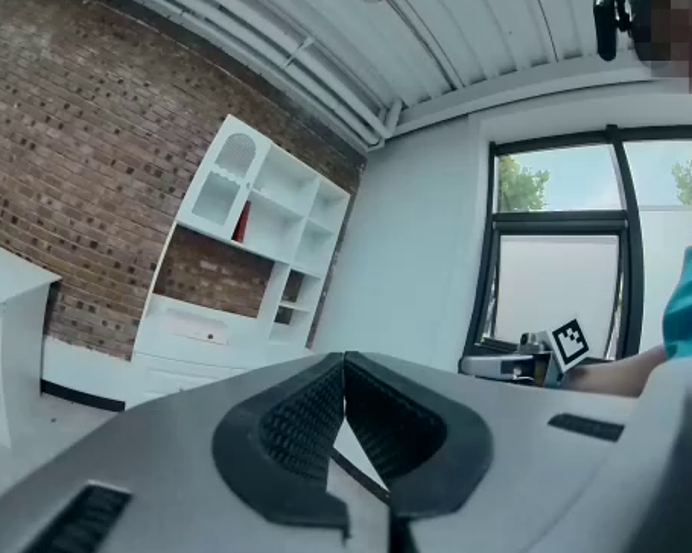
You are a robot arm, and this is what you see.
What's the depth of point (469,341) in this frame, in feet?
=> It's about 4.3ft away.
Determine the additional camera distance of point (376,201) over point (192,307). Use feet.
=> About 2.1ft further away.
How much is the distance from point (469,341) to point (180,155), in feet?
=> About 7.0ft apart.
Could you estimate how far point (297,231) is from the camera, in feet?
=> The camera is 4.7ft from point (297,231).
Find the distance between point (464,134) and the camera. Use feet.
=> Point (464,134) sits about 4.7ft away.
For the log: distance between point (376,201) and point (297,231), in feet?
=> About 2.7ft, straight-line.
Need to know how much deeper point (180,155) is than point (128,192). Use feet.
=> Looks like 0.5ft.
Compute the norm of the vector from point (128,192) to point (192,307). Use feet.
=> Best guess: 2.6ft.
